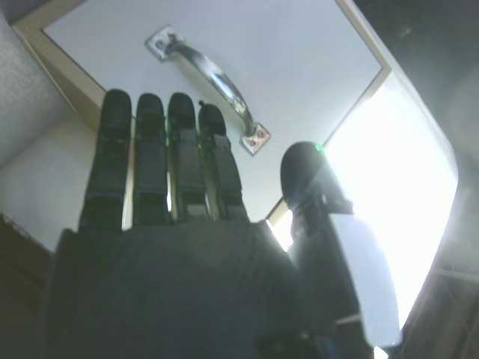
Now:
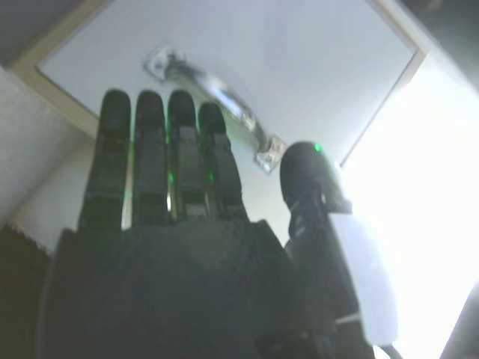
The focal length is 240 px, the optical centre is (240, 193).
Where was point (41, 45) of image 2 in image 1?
[48, 10]
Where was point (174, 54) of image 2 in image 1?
[174, 34]
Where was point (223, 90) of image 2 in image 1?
[218, 75]
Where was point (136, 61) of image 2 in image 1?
[139, 39]
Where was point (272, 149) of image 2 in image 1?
[257, 134]
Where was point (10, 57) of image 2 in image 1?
[17, 16]
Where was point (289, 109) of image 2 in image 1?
[273, 101]
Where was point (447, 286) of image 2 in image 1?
[399, 282]
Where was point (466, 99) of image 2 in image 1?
[424, 117]
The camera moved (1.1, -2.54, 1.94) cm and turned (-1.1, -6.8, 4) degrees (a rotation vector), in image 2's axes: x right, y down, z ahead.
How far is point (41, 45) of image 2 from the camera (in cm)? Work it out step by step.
In image 1: (48, 10)
Lens distortion: too large to triangulate
Depth ~ 16.8 cm
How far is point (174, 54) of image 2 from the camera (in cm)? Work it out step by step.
In image 1: (174, 34)
Lens distortion: small
Corrected for the turn = (174, 34) rotated by (1.1, 6.8, -4) degrees = (192, 36)
Parallax in x = 192 - 174 = 18 px
Pixels from centre = 192 - 240 = -48 px
Depth = (focal length * move right - pixels from centre * move ahead) / parallax = (240 * 1.1 - (-48) * 1.94) / 18 = (264 - (-93.12)) / 18 = 357.12 / 18 = 19.8 cm
